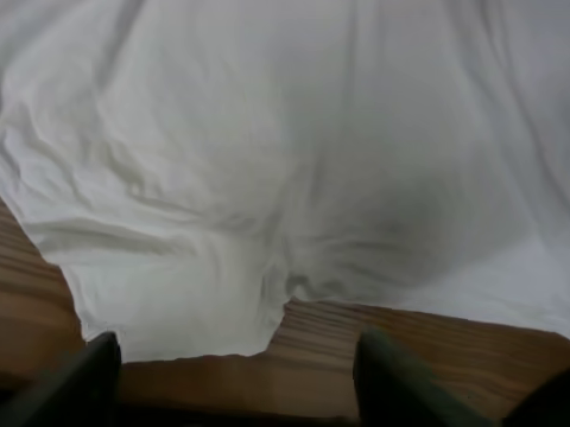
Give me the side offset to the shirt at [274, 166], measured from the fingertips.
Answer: 25 millimeters to the right
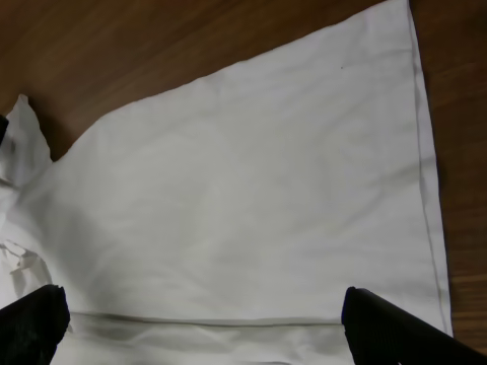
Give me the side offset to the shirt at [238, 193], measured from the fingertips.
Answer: 31 millimeters to the right
